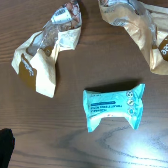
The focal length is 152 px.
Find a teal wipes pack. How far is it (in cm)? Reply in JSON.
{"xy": [114, 107], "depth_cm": 27.8}
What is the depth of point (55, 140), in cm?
36.5
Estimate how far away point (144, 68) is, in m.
0.306
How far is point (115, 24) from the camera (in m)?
0.299
